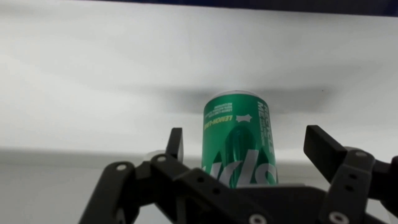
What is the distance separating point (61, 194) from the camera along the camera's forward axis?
36.1cm

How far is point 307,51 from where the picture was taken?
15.0 cm

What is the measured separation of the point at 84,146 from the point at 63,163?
0.320 feet

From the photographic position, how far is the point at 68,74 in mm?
178

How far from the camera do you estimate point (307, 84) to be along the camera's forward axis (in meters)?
0.177

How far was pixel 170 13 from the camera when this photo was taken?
0.130m

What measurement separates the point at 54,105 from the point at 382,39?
0.267 m

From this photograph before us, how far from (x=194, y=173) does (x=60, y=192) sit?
0.364 m

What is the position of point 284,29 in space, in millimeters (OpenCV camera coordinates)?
(51, -48, 138)

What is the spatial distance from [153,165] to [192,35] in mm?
83

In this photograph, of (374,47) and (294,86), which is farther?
(294,86)

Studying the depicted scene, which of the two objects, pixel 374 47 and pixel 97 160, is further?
pixel 97 160

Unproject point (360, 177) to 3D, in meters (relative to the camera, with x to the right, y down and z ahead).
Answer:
(0.063, 0.027, 0.089)

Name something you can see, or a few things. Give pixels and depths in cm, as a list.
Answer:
- can [236, 133]: 17.4 cm

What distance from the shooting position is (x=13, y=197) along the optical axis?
0.358 m

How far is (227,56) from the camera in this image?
6.16 inches

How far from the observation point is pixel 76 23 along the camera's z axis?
13.8 centimetres

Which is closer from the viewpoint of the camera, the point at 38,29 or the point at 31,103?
the point at 38,29
